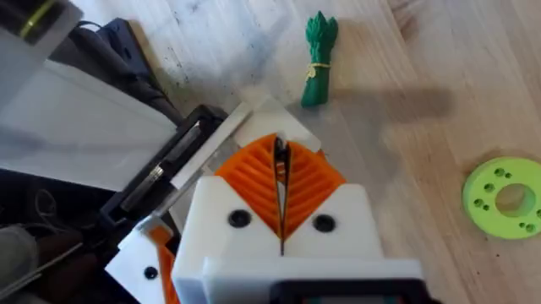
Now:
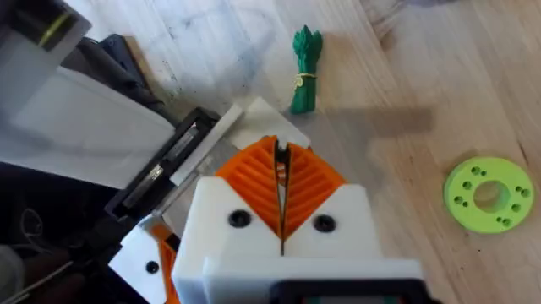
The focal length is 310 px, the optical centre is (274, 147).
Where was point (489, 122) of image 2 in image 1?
[517, 119]
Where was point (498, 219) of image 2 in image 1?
[521, 225]
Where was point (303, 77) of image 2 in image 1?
[316, 67]
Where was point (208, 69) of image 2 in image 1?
[215, 57]
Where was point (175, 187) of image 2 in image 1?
[175, 189]
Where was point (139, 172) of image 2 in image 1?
[138, 174]
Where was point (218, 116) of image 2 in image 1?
[223, 114]
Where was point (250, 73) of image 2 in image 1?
[260, 61]
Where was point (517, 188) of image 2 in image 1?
out of view
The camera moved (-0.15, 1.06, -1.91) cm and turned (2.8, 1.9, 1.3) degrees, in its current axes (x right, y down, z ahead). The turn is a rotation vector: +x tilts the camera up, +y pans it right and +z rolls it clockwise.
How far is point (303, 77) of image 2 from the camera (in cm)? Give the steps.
Same point in image 1: (316, 67)
Lens distortion: small
With the camera's turn undone = (316, 67) rotated by (-2.8, -1.9, -1.3) degrees = (304, 82)
Disparity in y = 82 - 77 = 5 px, too small to triangulate
Depth: about 36.5 cm
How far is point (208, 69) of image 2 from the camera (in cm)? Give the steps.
Same point in image 1: (215, 57)
Lens distortion: small
With the camera's turn undone = (215, 57) rotated by (-2.8, -1.9, -1.3) degrees = (203, 74)
Disparity in x = 203 - 208 = -5 px, too small to triangulate
Depth: about 40.5 cm
